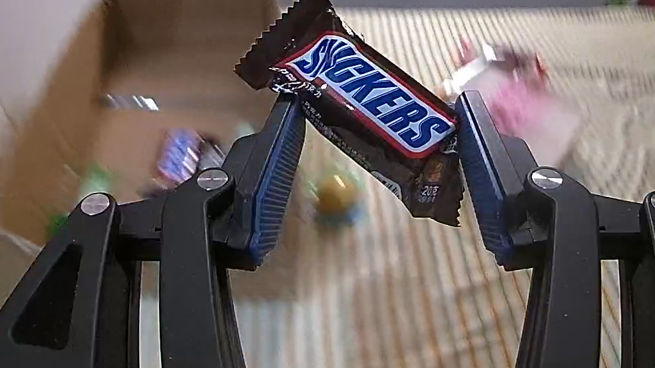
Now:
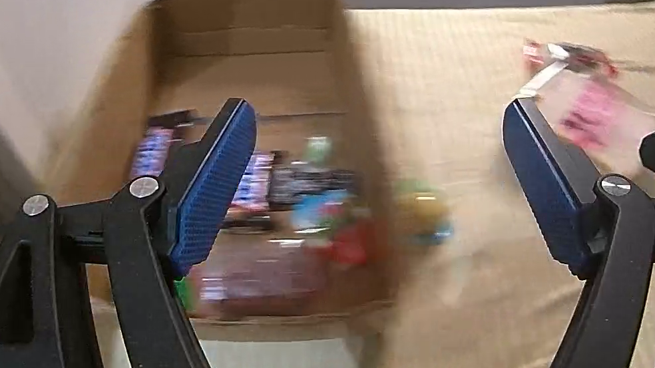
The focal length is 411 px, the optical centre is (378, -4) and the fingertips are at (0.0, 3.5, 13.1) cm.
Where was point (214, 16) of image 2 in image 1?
[162, 10]
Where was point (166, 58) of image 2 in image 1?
[116, 48]
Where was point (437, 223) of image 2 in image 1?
[350, 205]
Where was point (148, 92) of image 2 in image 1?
[98, 78]
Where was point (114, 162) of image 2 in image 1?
[62, 137]
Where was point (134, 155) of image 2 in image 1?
[81, 133]
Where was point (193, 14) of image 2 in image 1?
[143, 8]
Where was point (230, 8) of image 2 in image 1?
[177, 3]
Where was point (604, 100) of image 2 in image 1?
[524, 98]
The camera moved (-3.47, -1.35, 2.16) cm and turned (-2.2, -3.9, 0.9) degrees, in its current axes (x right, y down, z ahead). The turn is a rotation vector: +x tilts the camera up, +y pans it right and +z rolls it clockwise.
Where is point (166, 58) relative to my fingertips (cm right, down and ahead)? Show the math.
Same point in image 1: (116, 48)
Lens distortion: too large to triangulate
Estimated depth ≈ 32.0 cm
Right of the camera ≈ -18.4 cm
Down from the camera ≈ 5.5 cm
From the fingertips = (right, down, depth) - fingertips = (-18.4, 5.5, 32.0) - (0.0, 3.5, 13.1) = (-18.4, 2.0, 18.9) cm
Would closing now pinch that exact spot? no
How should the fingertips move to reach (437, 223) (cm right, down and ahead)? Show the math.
Same point in image 1: (350, 205)
Lens distortion: too large to triangulate
Estimated depth ≈ 21.3 cm
Right of the camera ≈ 3.5 cm
Down from the camera ≈ 13.3 cm
From the fingertips = (right, down, depth) - fingertips = (3.5, 13.3, 21.3) - (0.0, 3.5, 13.1) = (3.5, 9.8, 8.2) cm
Would closing now pinch that exact spot? no
